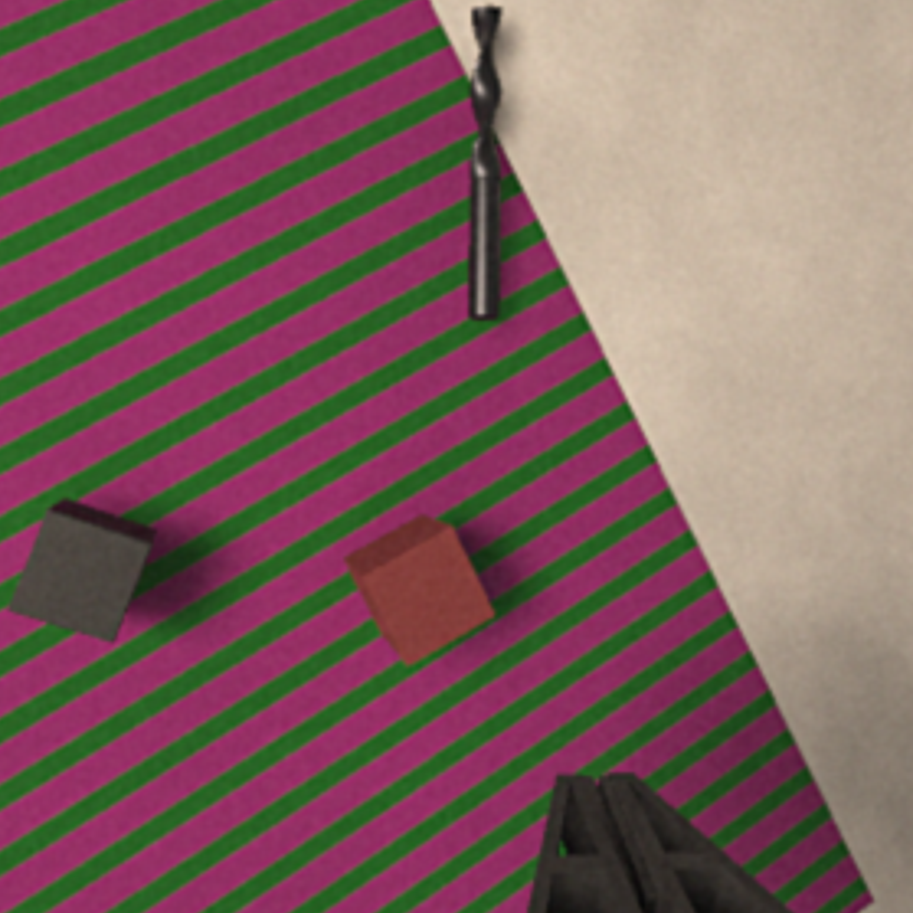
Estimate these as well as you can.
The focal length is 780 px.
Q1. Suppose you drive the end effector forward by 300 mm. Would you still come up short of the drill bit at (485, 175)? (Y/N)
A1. N

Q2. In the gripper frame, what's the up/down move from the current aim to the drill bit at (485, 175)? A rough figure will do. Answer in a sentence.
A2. Go 82 mm up.

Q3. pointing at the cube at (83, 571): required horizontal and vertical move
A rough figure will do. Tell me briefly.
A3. About 96 mm left and 3 mm up.

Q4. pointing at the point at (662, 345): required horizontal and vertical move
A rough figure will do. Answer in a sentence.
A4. 58 mm right and 34 mm up should do it.

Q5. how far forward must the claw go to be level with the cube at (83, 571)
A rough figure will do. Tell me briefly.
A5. Close to 64 mm.

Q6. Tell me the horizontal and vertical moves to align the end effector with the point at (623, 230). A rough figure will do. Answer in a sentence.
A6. That's 45 mm right and 66 mm up.

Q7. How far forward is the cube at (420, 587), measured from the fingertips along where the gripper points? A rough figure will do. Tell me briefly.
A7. 74 mm forward.

